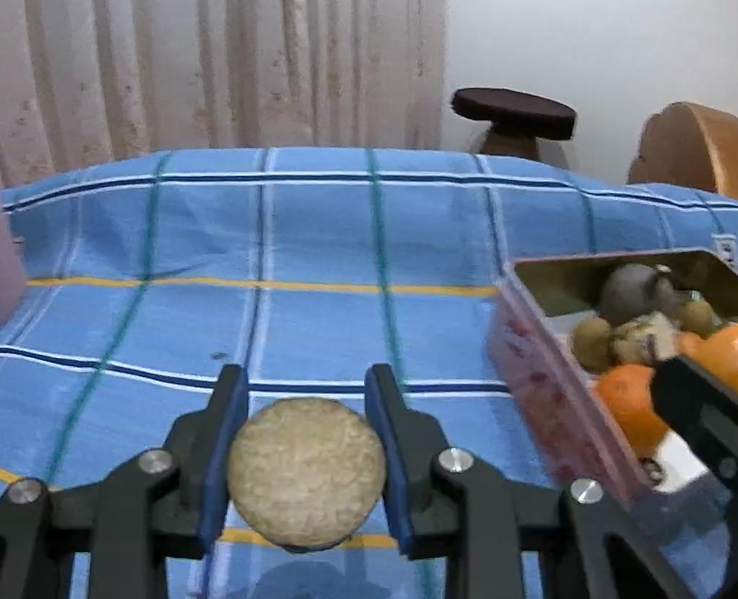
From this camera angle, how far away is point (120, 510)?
6.0 cm

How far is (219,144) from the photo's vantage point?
3.777 ft

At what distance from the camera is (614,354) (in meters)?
0.204

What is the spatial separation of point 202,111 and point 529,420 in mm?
1123

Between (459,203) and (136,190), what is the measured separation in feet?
0.753

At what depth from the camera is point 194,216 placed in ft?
0.911

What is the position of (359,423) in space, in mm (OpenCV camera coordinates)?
(-2, 27, 95)

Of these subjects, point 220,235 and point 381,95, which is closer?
point 220,235

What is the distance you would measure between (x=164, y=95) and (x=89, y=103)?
26.4cm

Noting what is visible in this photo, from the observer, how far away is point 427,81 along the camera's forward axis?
2.121 meters

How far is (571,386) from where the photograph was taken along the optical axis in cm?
16.6

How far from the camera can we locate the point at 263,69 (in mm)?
1125

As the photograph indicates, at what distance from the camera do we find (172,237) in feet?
0.902

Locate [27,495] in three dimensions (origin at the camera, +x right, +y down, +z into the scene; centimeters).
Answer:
(-5.9, 3.7, 5.6)

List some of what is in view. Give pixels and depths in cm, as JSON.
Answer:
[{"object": "table", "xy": [318, 242], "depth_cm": 28.3}, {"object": "tin", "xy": [542, 401], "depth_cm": 18.7}]

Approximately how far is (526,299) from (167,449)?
17.1cm

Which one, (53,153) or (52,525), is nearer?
(52,525)

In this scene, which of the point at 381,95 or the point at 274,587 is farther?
the point at 381,95
